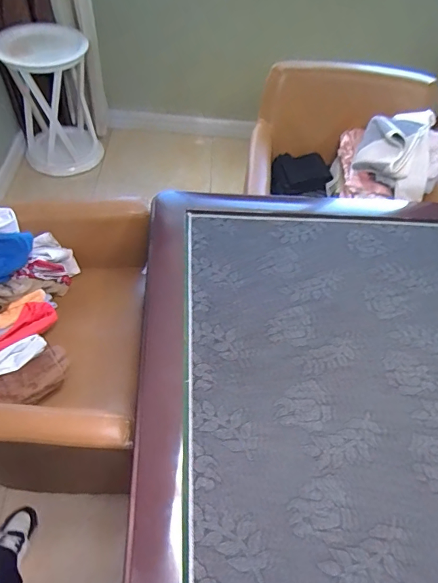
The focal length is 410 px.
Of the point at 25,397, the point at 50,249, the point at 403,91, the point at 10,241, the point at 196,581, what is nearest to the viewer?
the point at 196,581

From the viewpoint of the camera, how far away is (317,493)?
637 mm

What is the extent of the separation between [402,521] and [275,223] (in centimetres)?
66.5

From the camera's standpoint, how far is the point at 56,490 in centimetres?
124.3

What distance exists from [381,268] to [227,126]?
1886 millimetres

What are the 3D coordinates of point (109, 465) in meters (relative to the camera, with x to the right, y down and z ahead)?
(-0.352, 0.561, 1.295)

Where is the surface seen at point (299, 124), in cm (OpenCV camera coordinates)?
(28.8, -60.0, 152.2)

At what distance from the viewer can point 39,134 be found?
2.08m

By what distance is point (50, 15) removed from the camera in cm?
215.2

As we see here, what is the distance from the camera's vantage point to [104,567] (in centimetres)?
111.8

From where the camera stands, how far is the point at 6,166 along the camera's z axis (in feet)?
7.04

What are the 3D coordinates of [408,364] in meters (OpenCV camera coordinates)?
(0.370, 0.143, 0.805)

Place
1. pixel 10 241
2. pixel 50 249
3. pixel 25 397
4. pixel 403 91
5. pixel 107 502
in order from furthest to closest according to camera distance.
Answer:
1. pixel 403 91
2. pixel 107 502
3. pixel 50 249
4. pixel 10 241
5. pixel 25 397

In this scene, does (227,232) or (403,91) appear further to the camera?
(403,91)

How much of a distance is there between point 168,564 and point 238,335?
0.40 m

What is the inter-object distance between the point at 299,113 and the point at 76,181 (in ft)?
3.91

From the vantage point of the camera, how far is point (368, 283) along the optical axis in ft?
3.02

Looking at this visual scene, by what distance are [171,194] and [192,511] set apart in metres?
0.70

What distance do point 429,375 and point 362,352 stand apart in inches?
5.12

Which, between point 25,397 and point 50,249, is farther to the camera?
point 50,249

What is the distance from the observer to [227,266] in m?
0.91

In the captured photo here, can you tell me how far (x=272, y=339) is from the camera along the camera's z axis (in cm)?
80.9

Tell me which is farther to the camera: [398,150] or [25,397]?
[398,150]
